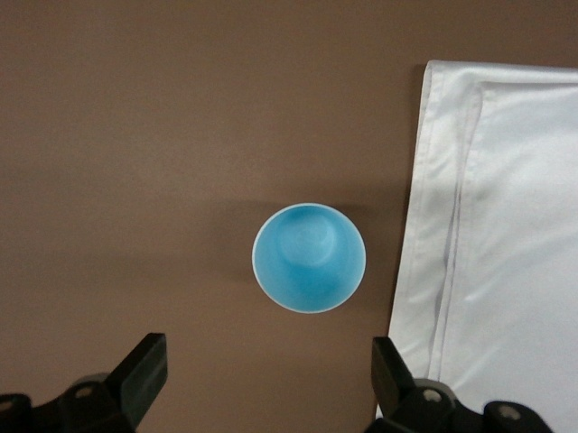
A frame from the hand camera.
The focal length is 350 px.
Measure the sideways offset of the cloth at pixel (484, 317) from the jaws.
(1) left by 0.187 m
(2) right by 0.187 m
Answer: (2) right by 0.187 m
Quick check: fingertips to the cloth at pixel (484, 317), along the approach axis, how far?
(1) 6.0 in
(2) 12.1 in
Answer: (1) 6.0 in
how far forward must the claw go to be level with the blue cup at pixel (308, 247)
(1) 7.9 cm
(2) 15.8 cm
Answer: (2) 15.8 cm
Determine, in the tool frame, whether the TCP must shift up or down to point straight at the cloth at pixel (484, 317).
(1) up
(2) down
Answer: (2) down
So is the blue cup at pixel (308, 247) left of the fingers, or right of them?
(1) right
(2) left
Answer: (1) right
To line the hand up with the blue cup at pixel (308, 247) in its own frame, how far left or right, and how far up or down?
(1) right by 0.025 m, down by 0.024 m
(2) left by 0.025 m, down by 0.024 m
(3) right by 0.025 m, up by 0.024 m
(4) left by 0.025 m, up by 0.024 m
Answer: (3) right by 0.025 m, up by 0.024 m
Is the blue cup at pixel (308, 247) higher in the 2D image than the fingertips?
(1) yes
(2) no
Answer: (1) yes
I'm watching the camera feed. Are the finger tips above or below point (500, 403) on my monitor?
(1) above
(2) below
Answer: (1) above
